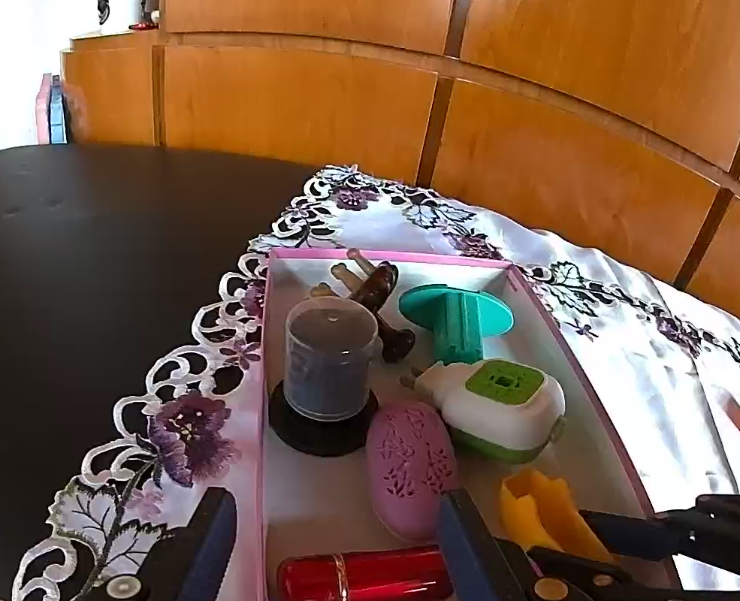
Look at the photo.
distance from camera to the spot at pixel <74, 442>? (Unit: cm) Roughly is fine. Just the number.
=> 20
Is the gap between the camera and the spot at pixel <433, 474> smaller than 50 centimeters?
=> yes
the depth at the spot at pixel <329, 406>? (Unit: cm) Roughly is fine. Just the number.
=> 21
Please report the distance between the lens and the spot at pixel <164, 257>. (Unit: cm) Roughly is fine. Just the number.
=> 36
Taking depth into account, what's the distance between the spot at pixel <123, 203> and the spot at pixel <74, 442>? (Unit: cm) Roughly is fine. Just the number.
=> 31
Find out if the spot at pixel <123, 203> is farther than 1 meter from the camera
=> no
